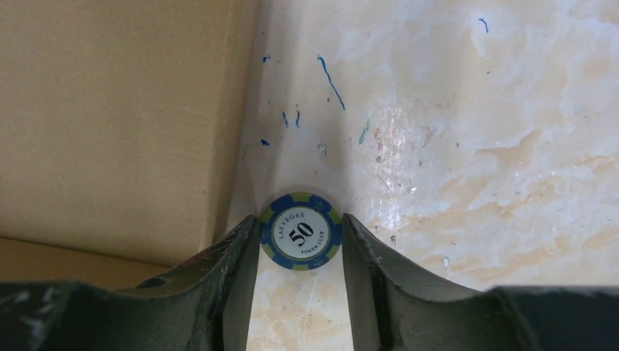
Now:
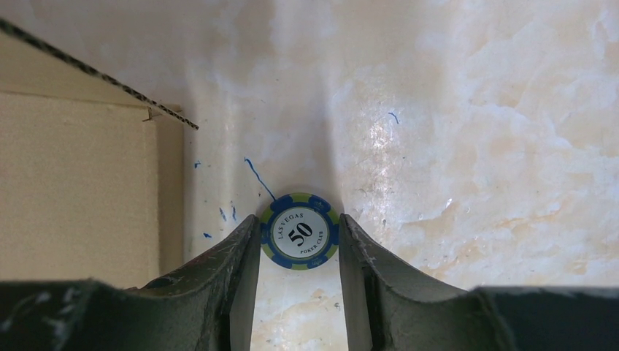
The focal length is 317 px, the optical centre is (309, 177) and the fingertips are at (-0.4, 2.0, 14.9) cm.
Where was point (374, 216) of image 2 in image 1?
[447, 138]
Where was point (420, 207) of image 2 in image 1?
[498, 132]
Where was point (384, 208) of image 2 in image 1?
[459, 128]
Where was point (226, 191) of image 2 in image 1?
[293, 93]
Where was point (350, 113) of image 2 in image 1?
[438, 15]
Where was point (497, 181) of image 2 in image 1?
[585, 110]
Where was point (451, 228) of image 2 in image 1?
[528, 160]
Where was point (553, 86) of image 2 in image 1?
out of view
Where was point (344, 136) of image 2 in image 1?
[428, 41]
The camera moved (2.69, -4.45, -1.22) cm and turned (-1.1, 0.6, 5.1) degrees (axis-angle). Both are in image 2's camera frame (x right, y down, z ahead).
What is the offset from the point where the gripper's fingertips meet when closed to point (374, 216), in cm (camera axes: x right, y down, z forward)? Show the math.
Same point in image 1: (447, 138)
Lens distortion: small
Without the rotation = (447, 138) rotated by (1.1, -0.6, -5.1) degrees = (439, 120)
Parallax in y = 120 - 216 = -96 px
Pixels from centre = 120 - 177 = -57 px
Depth = (focal length * move down - pixels from centre * move ahead) / parallax = (317 * (-4.45) - (-57) * (-1.22)) / (-96) = (-1410.65 - 69.54) / (-96) = -1480.19 / (-96) = 15.4 cm
Right of the camera = (x - centre x) * depth / focal length = (374 - 309) * 15.4 / 317 = 3.2 cm
Down from the camera = (y - centre y) * depth / focal length = (216 - 177) * 15.4 / 317 = 1.9 cm
Offset = (right, down, depth) - fingertips = (3.2, 1.9, 15.4) - (-0.4, 2.0, 14.9) = (3.6, -0.1, 0.5) cm
Is that point where the fingertips would close? maybe
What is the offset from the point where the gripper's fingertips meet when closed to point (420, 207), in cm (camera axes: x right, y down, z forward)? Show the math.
Same point in image 1: (498, 132)
Lens distortion: small
Without the rotation = (498, 132) rotated by (1.1, -0.6, -5.1) degrees = (489, 110)
Parallax in y = 110 - 207 = -97 px
Pixels from centre = 110 - 177 = -67 px
Depth = (focal length * move down - pixels from centre * move ahead) / parallax = (317 * (-4.45) - (-67) * (-1.22)) / (-97) = (-1410.65 - 81.74) / (-97) = -1492.39 / (-97) = 15.4 cm
Right of the camera = (x - centre x) * depth / focal length = (420 - 309) * 15.4 / 317 = 5.4 cm
Down from the camera = (y - centre y) * depth / focal length = (207 - 177) * 15.4 / 317 = 1.5 cm
Offset = (right, down, depth) - fingertips = (5.4, 1.5, 15.4) - (-0.4, 2.0, 14.9) = (5.8, -0.5, 0.5) cm
Is that point where the fingertips would close? no
